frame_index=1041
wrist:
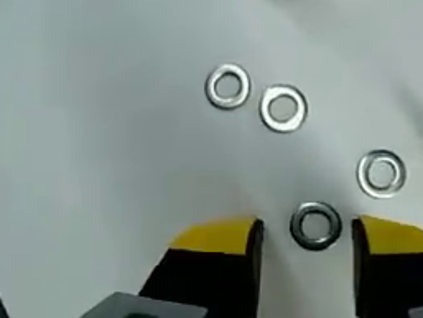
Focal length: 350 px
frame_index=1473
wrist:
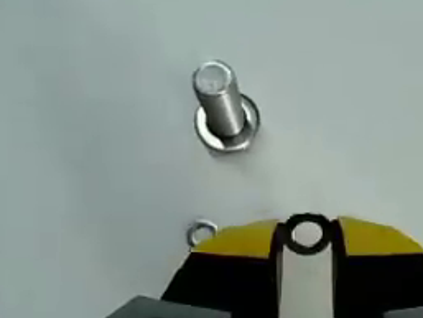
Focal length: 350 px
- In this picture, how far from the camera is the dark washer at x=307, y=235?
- 18.6 centimeters
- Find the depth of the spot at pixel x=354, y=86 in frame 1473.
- 20.3 centimeters
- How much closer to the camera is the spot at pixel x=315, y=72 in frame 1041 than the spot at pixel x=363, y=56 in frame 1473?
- 7.5 centimeters
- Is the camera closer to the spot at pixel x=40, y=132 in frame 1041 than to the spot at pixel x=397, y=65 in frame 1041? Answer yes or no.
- no
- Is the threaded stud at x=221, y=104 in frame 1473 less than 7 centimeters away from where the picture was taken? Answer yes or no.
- no
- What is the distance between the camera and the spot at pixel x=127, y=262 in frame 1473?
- 19.9 centimeters
